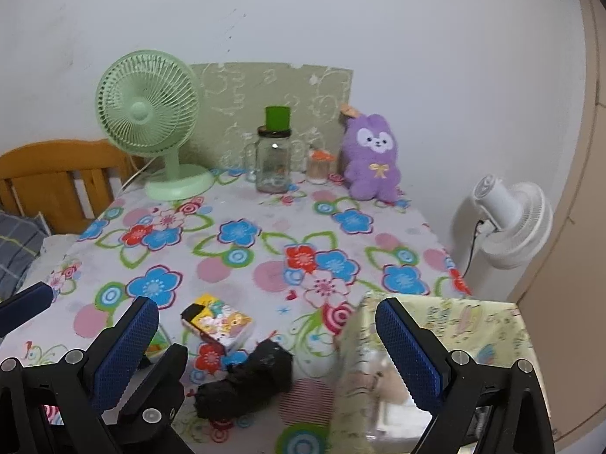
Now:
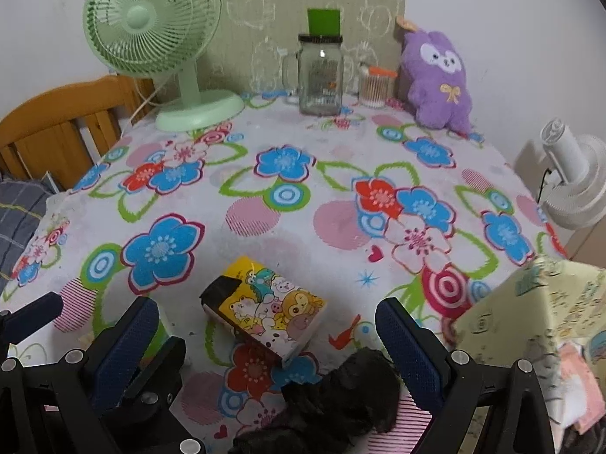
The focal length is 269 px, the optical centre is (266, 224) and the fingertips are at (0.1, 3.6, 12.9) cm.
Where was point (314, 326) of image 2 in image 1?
[245, 332]
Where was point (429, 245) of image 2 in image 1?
[332, 290]
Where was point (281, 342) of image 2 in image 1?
[225, 338]
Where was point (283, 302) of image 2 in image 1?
[228, 318]
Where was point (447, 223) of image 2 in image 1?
[351, 275]
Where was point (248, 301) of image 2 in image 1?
[208, 317]
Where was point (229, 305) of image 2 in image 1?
[197, 319]
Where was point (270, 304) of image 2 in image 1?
[220, 319]
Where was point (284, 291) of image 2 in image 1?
[229, 312]
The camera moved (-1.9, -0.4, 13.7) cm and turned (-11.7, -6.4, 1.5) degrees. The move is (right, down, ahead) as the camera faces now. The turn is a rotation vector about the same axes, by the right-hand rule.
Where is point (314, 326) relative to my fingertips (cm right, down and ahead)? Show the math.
Match in image 1: (245, 332)
Lens distortion: too large to triangulate
Estimated depth ≈ 16.0 cm
Right of the camera ≈ 3.0 cm
Down from the camera ≈ 6.5 cm
From the fingertips = (right, down, depth) - fingertips = (3.0, 6.5, 16.0) - (0.1, 3.6, 12.9) = (2.9, 2.9, 3.1) cm
Is that point where the fingertips would close? no
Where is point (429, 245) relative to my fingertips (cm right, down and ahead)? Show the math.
Match in image 1: (332, 290)
Lens distortion: too large to triangulate
Estimated depth ≈ 21.2 cm
Right of the camera ≈ 14.9 cm
Down from the camera ≈ 2.0 cm
From the fingertips = (right, down, depth) - fingertips = (14.9, 2.0, 21.2) - (0.1, 3.6, 12.9) = (14.8, -1.6, 8.3) cm
Is that point where the fingertips would close? no
